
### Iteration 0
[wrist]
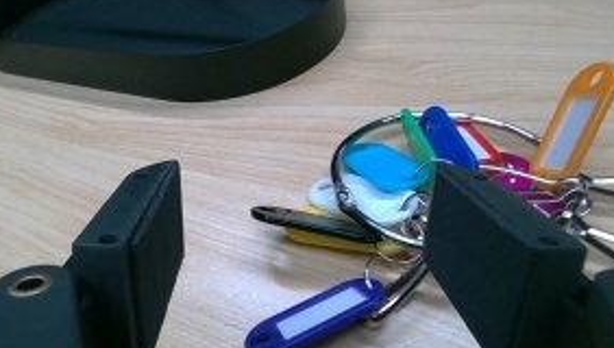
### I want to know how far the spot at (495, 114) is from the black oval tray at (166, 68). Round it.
Around 17 cm.

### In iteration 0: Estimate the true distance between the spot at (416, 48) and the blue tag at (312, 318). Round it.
~18 cm


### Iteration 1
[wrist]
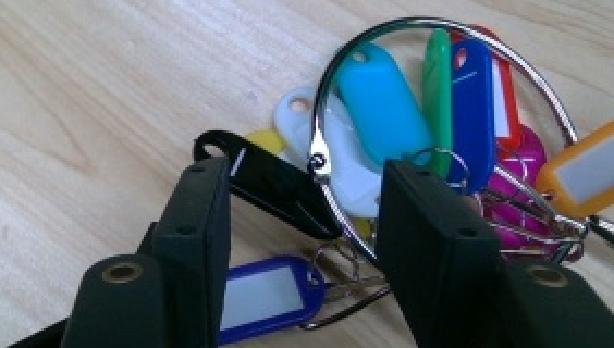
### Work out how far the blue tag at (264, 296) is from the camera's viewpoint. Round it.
13 cm or so.

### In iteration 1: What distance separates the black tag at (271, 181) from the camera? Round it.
It's about 13 cm away.

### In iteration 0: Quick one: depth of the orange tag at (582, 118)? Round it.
The depth is 17 cm.

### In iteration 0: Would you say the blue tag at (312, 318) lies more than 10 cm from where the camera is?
yep

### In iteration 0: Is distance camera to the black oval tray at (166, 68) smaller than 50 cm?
yep

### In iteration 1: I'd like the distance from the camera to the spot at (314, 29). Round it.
It's roughly 16 cm from the lens.

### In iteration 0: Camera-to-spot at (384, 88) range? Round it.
25 cm or so.

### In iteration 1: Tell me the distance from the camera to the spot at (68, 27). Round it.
14 cm.

